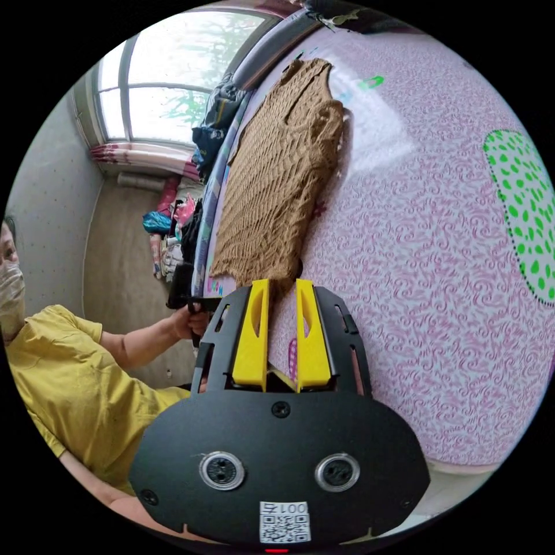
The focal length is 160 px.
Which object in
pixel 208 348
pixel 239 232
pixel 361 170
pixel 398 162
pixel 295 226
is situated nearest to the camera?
pixel 208 348

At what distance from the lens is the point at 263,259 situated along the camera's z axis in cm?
29.1

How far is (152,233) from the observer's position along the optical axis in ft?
5.835

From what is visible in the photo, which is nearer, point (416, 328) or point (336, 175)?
point (416, 328)

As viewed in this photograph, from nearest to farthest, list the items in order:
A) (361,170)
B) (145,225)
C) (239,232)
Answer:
(361,170)
(239,232)
(145,225)

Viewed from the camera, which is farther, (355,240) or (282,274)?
(282,274)

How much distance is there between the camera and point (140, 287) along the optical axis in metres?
1.891

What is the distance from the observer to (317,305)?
0.305 feet

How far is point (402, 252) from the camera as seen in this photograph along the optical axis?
0.106m

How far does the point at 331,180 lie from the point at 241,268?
264 mm

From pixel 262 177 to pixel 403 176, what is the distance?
0.311 metres

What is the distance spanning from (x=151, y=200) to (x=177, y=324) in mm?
2688

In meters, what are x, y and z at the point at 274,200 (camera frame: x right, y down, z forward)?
(-0.006, -0.150, 0.273)

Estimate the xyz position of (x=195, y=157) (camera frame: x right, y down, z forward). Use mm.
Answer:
(-651, -988, 952)

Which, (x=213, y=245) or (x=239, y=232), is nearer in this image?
(x=239, y=232)

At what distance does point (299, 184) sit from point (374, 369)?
0.245m

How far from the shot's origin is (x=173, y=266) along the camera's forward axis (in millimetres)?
1511

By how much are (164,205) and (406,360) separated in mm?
2684

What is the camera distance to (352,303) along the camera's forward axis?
5.70 inches

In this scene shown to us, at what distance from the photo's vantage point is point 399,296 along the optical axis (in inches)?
4.21

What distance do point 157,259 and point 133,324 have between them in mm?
1088

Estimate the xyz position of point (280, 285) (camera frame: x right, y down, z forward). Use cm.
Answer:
(0.3, 0.3, 23.4)

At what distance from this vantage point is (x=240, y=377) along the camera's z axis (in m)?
0.060
